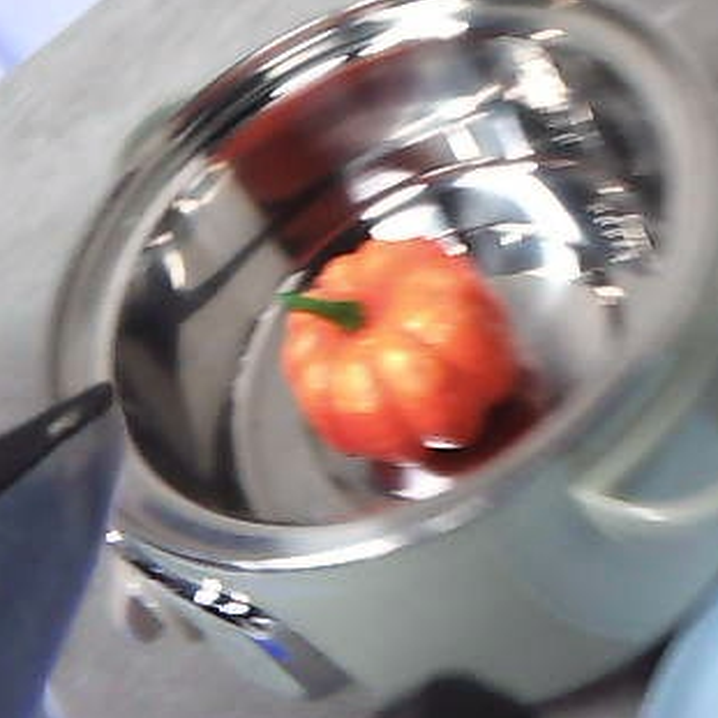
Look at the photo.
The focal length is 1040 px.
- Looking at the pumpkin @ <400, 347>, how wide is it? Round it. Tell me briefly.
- The pumpkin @ <400, 347>: about 8 centimeters.
